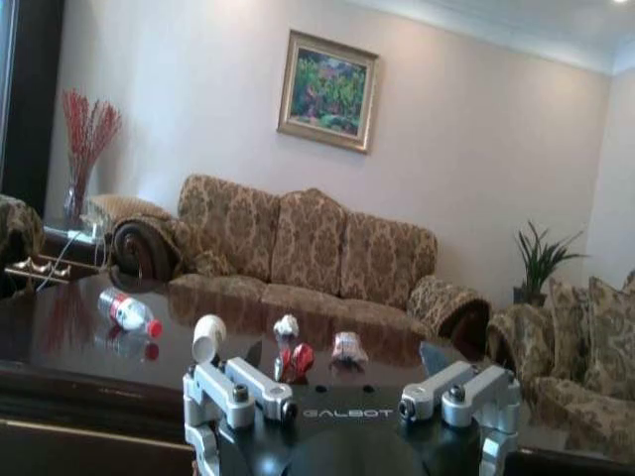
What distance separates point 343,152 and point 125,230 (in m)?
1.824

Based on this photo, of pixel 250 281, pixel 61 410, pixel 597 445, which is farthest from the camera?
pixel 250 281

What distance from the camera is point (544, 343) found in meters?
1.742

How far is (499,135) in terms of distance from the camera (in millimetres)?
3078

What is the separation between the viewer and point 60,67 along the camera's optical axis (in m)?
2.719

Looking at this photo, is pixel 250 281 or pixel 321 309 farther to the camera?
pixel 250 281

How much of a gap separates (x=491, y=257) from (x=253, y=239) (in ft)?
7.359

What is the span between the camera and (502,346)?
192.0cm

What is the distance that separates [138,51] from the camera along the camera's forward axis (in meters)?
2.770

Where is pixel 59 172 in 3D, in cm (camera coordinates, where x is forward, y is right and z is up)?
(275.4, -227.3, 45.9)

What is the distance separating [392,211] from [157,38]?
7.805 ft

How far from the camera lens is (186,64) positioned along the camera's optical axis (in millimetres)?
2811

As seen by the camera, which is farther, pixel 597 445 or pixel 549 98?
pixel 549 98

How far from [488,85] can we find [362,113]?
1.231m

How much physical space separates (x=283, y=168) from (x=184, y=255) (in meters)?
1.158

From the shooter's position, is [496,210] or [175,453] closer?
[175,453]

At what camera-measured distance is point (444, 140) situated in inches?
119.47

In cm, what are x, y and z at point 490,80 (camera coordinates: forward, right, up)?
(305.0, 159.5, 115.5)

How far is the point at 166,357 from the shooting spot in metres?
0.813

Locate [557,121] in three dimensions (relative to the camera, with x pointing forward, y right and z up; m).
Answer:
(3.124, 2.282, 0.887)

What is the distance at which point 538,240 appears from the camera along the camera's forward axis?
9.608 feet

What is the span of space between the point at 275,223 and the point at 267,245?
0.153 meters

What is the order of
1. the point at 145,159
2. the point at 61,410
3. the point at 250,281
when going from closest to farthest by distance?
the point at 61,410 → the point at 250,281 → the point at 145,159
